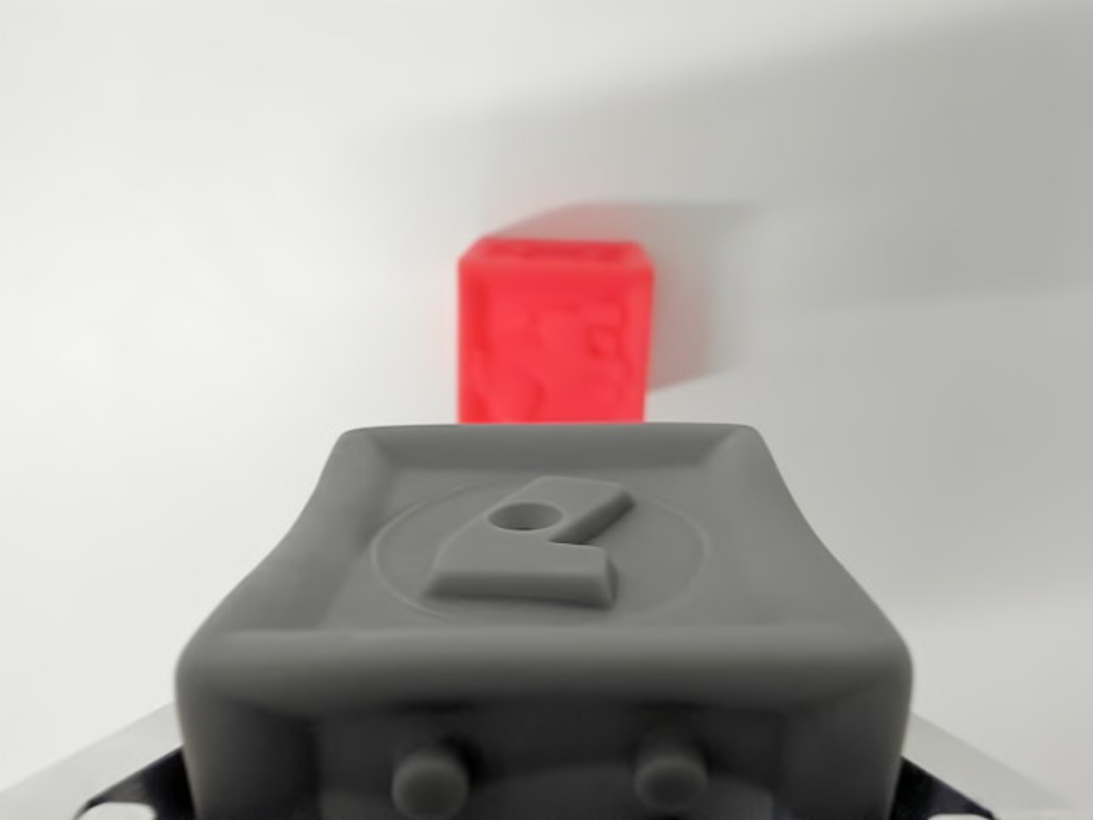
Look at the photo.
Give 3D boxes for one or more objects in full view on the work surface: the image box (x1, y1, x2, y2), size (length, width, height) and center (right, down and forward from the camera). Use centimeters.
red block: [459, 237, 652, 422], [5.2, 4.7, 5.3], [0.3, -2.7, 26.6] cm

